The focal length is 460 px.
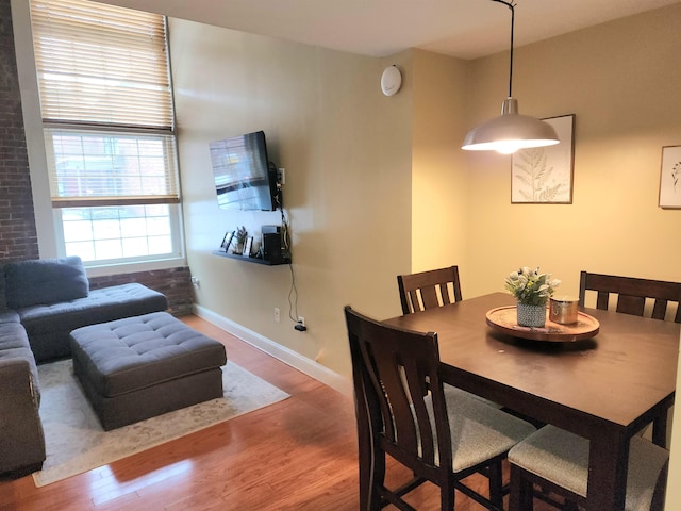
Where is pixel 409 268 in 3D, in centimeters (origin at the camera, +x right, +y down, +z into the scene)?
(40, 8, 267)

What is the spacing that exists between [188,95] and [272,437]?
375 cm

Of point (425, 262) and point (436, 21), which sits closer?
point (436, 21)

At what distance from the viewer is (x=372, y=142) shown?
279 centimetres

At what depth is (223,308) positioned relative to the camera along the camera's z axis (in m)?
4.78

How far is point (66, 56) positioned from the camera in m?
4.68

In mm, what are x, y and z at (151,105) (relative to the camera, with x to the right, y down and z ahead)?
(-2133, -1689, 5188)

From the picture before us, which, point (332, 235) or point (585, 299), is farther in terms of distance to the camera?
point (332, 235)

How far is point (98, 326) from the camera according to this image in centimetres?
351

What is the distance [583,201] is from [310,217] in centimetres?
178

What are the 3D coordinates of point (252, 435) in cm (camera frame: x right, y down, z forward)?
(-51, 105, 268)

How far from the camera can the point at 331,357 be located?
3.33 m

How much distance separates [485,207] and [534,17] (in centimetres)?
106

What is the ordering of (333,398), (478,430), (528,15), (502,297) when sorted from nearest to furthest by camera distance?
1. (478,430)
2. (528,15)
3. (502,297)
4. (333,398)

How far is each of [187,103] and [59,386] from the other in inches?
121

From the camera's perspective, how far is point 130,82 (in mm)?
5062

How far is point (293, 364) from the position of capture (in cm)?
371

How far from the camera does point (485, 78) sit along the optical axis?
8.84ft

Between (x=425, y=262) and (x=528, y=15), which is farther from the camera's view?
(x=425, y=262)

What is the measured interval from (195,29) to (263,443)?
402 centimetres

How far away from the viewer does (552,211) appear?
8.16ft

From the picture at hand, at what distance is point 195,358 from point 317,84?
1985mm

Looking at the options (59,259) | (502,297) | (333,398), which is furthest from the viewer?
(59,259)
